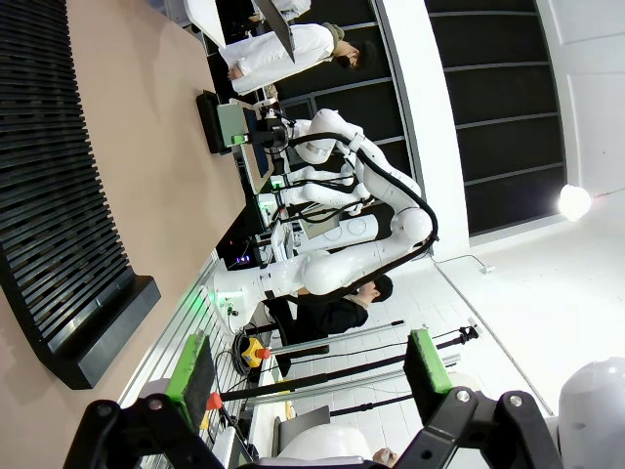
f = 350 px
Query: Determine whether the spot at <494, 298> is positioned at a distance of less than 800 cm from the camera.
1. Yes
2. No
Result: 1
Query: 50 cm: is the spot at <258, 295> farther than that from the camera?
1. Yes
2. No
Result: 1
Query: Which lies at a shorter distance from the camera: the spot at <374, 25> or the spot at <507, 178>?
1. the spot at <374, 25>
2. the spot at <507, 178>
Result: 1
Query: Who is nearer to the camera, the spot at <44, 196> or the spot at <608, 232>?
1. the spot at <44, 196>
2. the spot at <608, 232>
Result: 1
